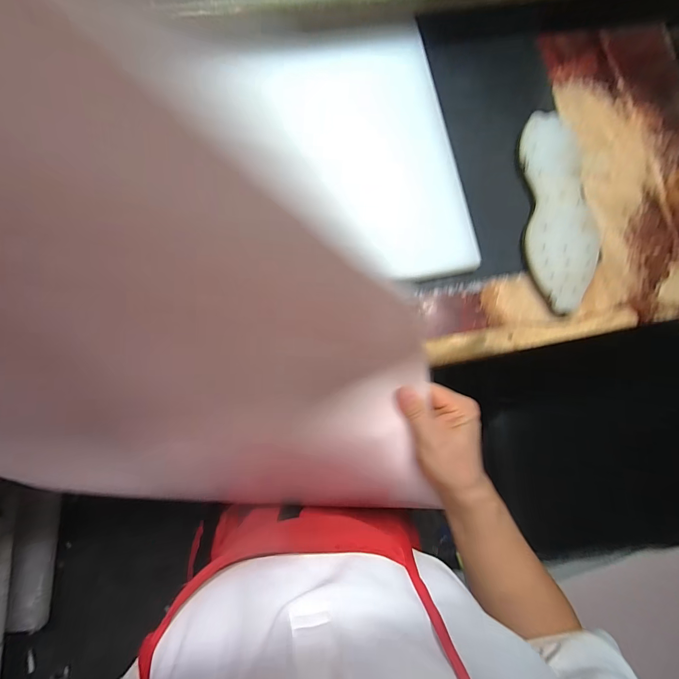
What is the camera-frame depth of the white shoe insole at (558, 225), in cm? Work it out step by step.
Edge pixels: (554, 112), (565, 316)
Physical size across the view: about 28.9 cm
Size in pixels = sqrt((565 - 554)^2 + (316 - 112)^2) = 204 px
Focal length: about 360 px
Distance = focal length * physical size / size in pixels = 360 * 28.9 / 204 = 51.0 cm
